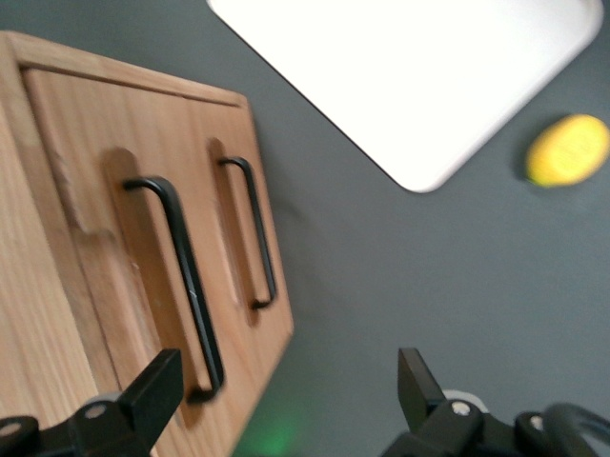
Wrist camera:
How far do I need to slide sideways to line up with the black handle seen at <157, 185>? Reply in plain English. With respect to the gripper tips, the lateral displacement of the black handle seen at <157, 185> is 9.4 centimeters left.
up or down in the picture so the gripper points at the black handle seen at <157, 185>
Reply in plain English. In my own camera frame, to point at the black handle seen at <157, 185> I have to go up.
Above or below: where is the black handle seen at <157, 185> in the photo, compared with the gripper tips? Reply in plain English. The black handle seen at <157, 185> appears above the gripper tips in the photo.
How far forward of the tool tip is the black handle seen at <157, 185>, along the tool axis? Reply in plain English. The black handle seen at <157, 185> lies ahead of the gripper tips, along the gripper axis, by 10.2 centimeters.
